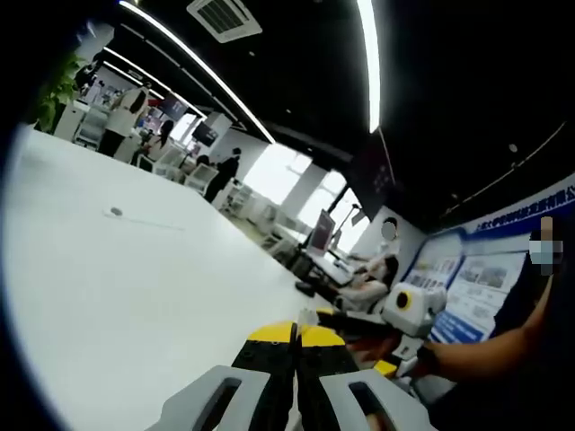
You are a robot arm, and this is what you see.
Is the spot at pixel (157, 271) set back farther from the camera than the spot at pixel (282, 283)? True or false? False
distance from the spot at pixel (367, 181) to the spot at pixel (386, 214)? Approx. 3.790 m
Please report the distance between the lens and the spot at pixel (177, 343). Approx. 0.198 m
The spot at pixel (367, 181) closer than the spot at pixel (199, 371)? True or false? False
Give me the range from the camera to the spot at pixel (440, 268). Approx. 2.202 m
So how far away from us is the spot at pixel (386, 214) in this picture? Approx. 4.293 m
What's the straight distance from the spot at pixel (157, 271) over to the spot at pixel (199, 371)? Approx. 0.218 m
